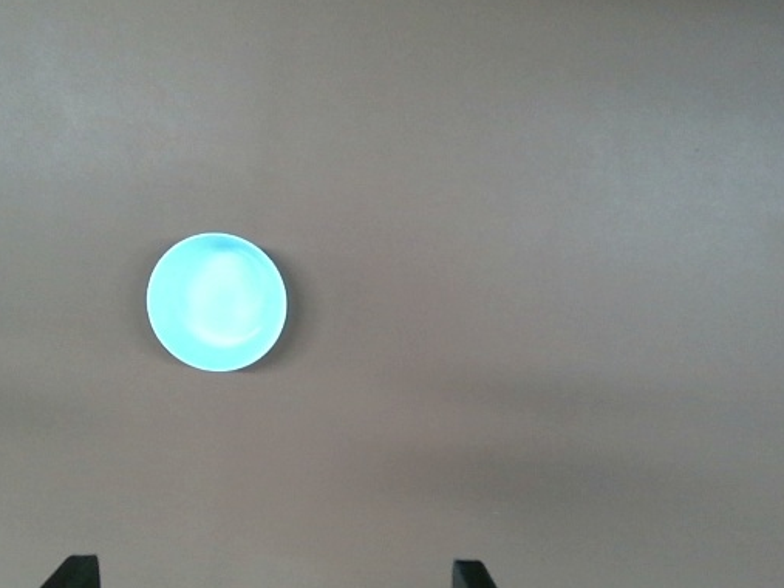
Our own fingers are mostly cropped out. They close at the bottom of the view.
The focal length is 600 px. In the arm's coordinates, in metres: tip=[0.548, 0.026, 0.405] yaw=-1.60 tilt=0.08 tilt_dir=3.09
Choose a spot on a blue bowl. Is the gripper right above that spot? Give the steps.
Blue bowl: pixel (217, 304)
Going straight down, the gripper lands at: (305, 335)
Error right in the image ≈ -0.082 m
Error up in the image ≈ 0.031 m
Image right, in the arm's axes = (cos(yaw), sin(yaw)) = (cos(-1.60), sin(-1.60)) = (-0.029, -1.000)
Image up, in the arm's axes = (-sin(yaw), cos(yaw)) = (1.000, -0.029)
Move = error right × image right + error up × image up = -0.082 × (-0.029, -1.000) + 0.031 × (1.000, -0.029) = (0.033, 0.081) m
Goal = tip + move = (0.548, 0.026) + (0.033, 0.081) = (0.581, 0.107) m
Distance to move = √(0.033² + 0.081²) = 0.087 m
Lined up (within 0.02 m)? 0.087 ≥ 0.02, so no
